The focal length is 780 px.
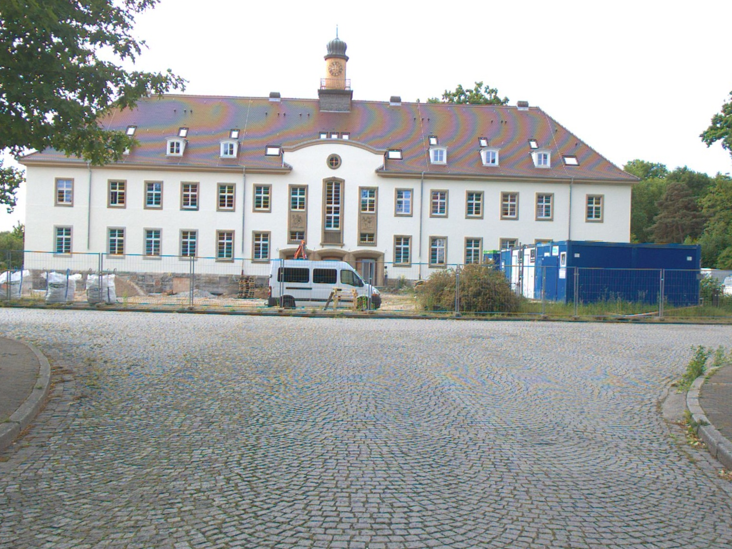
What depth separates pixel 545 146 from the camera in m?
68.9

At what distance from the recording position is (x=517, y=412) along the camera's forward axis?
9.00 m

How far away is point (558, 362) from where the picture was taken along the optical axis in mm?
14604

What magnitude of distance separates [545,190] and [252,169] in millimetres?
24506

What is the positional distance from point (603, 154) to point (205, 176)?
1341 inches

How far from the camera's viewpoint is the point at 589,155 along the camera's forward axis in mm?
68102

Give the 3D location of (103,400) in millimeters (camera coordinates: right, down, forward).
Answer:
(-3196, 1468, 9520)

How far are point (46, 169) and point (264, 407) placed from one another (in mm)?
61189

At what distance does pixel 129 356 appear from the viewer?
14.1 meters

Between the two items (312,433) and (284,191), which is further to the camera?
(284,191)

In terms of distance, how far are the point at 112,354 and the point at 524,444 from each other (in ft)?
30.9

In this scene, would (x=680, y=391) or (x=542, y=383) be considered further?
(x=542, y=383)

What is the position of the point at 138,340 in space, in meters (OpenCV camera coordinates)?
(-4.92, 1.37, 16.96)

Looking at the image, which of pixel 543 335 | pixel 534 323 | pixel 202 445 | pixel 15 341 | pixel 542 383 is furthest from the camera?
pixel 534 323

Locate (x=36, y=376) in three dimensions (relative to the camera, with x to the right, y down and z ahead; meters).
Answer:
(-4.52, 1.34, 10.73)

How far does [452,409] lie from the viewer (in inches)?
357

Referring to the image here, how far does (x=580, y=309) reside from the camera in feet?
109

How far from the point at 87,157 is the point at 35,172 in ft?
182

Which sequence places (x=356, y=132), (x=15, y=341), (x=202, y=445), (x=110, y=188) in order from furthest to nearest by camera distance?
(x=356, y=132)
(x=110, y=188)
(x=15, y=341)
(x=202, y=445)

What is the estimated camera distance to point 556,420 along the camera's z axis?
28.2ft

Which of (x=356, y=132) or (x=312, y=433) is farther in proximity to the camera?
(x=356, y=132)

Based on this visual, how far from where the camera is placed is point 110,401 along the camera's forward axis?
9299 mm

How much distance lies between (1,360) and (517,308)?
2379 cm
